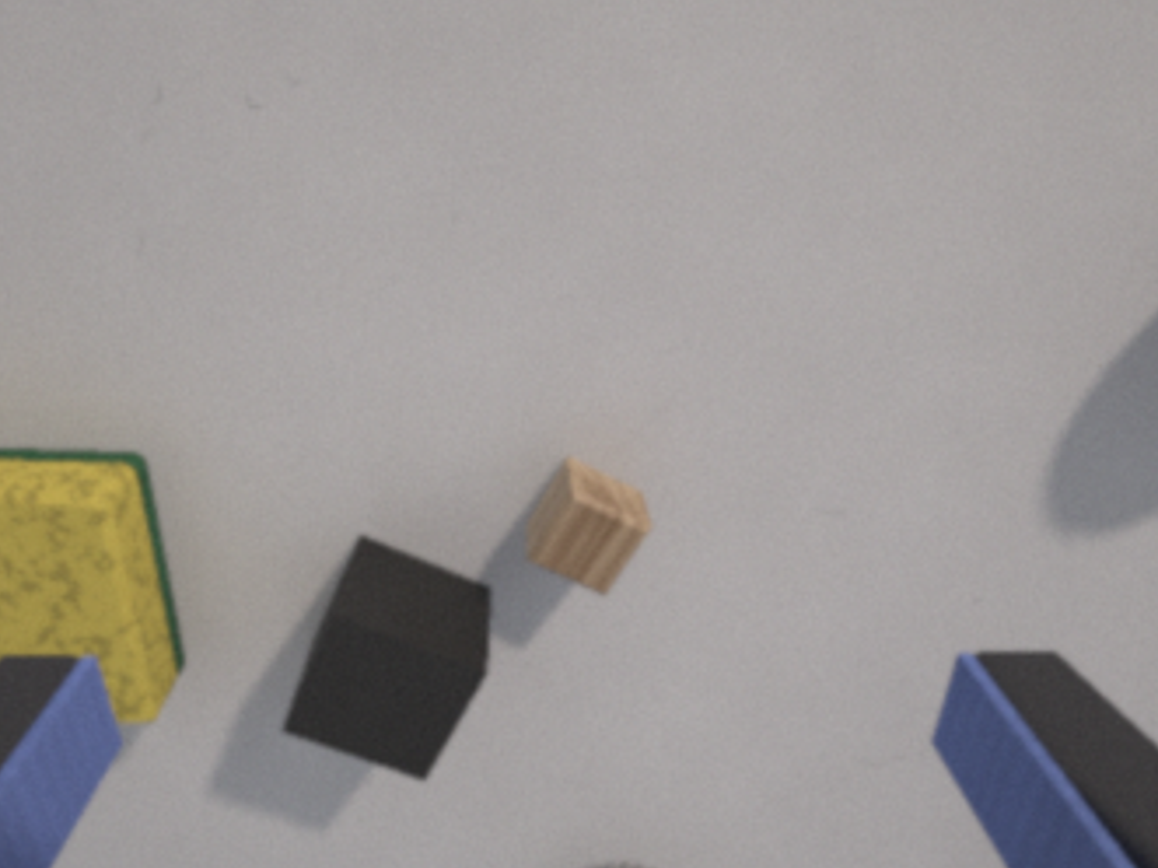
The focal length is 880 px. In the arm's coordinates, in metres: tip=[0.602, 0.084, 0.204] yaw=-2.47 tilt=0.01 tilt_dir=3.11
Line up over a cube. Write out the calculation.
Cube: pixel (585, 526)
Where the gripper would land: (519, 374)
Error right in the image ≈ 0.014 m
Error up in the image ≈ -0.028 m
Image right, in the arm's axes = (cos(yaw), sin(yaw)) = (cos(-2.47), sin(-2.47)) = (-0.783, -0.622)
Image up, in the arm's axes = (-sin(yaw), cos(yaw)) = (0.622, -0.783)
Move = error right × image right + error up × image up = 0.014 × (-0.783, -0.622) + (-0.028) × (0.622, -0.783) = (-0.028, 0.013) m
Goal = tip + move = (0.602, 0.084) + (-0.028, 0.013) = (0.574, 0.097) m
Length of the move = √((-0.028)² + 0.013²) = 0.031 m
Lined up to begin with (within 0.02 m)? 0.031 ≥ 0.02, so no
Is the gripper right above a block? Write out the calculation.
Block: pixel (393, 659)
Where the gripper would land: (519, 374)
Error right in the image ≈ -0.027 m
Error up in the image ≈ -0.052 m
Image right, in the arm's axes = (cos(yaw), sin(yaw)) = (cos(-2.47), sin(-2.47)) = (-0.783, -0.622)
Image up, in the arm's axes = (-sin(yaw), cos(yaw)) = (0.622, -0.783)
Move = error right × image right + error up × image up = -0.027 × (-0.783, -0.622) + (-0.052) × (0.622, -0.783) = (-0.011, 0.058) m
Goal = tip + move = (0.602, 0.084) + (-0.011, 0.058) = (0.591, 0.142) m
Length of the move = √((-0.011)² + 0.058²) = 0.059 m
Lined up (within 0.02 m)? 0.059 ≥ 0.02, so no
